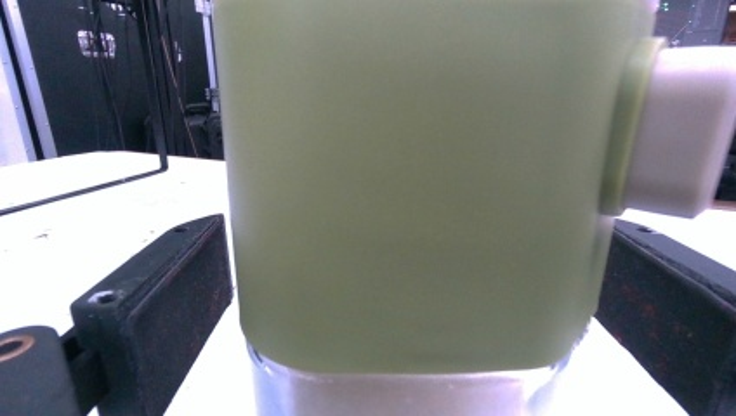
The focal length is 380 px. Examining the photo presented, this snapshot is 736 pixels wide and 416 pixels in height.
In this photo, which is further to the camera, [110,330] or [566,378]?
[566,378]

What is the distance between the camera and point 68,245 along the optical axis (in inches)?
10.32

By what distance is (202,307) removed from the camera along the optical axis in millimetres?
78

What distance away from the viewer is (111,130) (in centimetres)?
181.0

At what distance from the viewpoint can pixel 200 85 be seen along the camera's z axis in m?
2.251

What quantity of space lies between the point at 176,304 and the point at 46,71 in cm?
206.7

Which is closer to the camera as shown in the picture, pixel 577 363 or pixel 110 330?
pixel 110 330

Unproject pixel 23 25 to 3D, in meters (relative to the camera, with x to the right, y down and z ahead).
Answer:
(-1.354, -0.725, 1.481)

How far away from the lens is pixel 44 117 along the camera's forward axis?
1581 millimetres

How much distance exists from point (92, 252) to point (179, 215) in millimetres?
77

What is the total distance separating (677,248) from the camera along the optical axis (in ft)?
0.240

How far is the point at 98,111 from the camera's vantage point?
174.7cm

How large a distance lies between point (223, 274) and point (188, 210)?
27.4 centimetres

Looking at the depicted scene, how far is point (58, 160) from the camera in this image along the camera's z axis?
524mm

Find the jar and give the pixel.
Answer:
[408, 189]

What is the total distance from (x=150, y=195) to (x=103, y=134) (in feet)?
5.829

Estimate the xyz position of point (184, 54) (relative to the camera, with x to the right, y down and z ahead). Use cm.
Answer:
(-103.7, -88.0, 213.4)
